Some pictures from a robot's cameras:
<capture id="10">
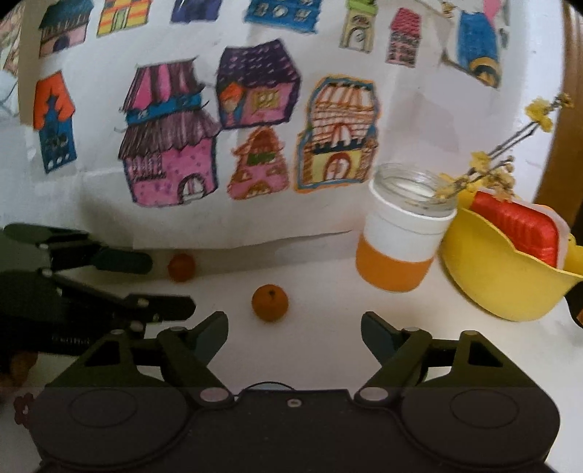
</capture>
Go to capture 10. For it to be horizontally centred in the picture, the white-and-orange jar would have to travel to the left.
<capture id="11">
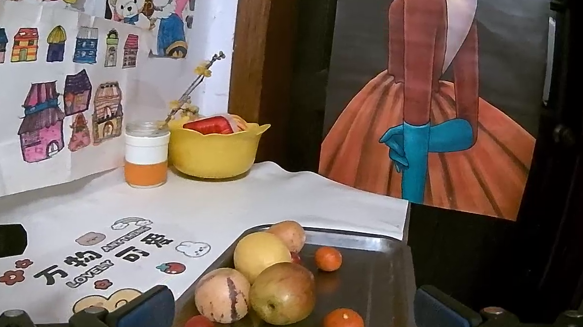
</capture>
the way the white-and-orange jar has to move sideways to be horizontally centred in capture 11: right.
